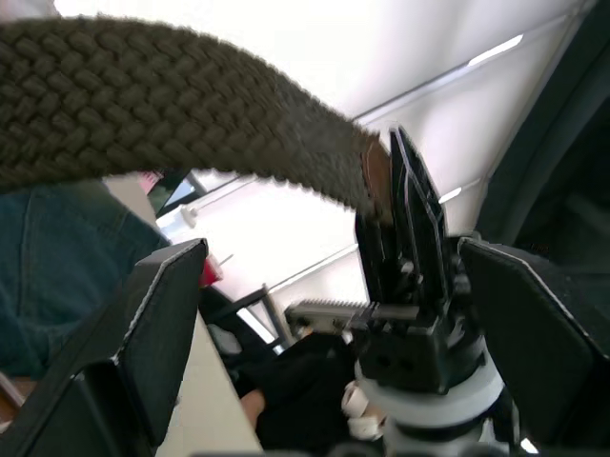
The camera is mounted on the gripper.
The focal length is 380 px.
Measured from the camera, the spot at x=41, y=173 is 7.7 centimeters away.
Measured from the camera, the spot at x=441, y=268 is 14.7 centimeters away.
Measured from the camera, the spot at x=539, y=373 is 7.2 centimeters away.
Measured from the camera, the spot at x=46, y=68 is 7.3 centimeters away.
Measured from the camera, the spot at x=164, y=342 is 7.2 centimeters away.
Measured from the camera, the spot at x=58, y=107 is 7.4 centimeters away.
